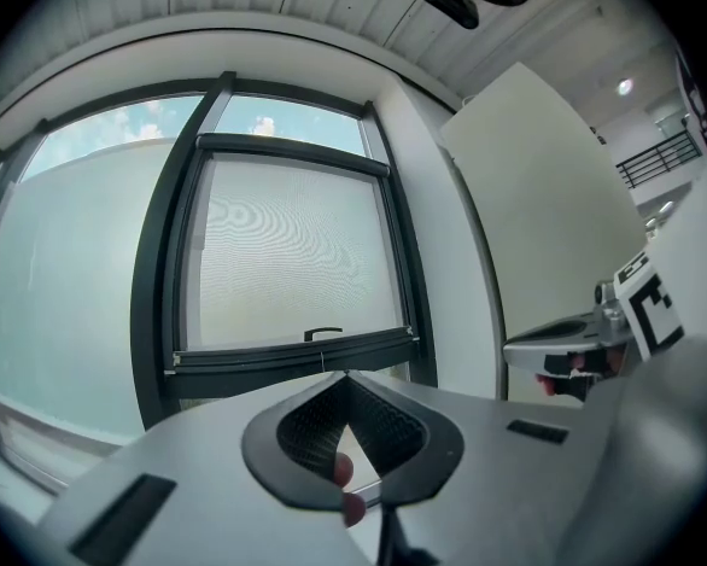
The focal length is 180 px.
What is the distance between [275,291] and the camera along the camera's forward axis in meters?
0.58

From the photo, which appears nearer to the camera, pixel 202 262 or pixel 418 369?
pixel 202 262

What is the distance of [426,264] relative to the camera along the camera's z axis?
28.51 inches

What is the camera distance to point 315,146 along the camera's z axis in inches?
26.18

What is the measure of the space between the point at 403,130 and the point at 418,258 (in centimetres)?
68.8

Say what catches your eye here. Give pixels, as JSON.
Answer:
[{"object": "top panes", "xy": [139, 121]}]

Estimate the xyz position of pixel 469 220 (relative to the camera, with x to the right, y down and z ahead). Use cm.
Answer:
(39.2, -21.2, 54.4)

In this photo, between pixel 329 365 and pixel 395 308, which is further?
pixel 395 308

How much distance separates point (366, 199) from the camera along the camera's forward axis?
0.86 metres

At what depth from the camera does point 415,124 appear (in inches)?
27.49

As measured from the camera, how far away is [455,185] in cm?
57.3

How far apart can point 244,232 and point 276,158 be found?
1.159ft

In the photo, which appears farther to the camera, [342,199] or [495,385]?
[342,199]

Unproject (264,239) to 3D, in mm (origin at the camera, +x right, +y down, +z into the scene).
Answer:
(-315, -157, 600)

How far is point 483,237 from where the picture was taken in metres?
0.53

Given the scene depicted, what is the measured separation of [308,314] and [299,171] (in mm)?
627

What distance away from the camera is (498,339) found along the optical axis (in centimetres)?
45.8

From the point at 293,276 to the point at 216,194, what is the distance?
440 mm
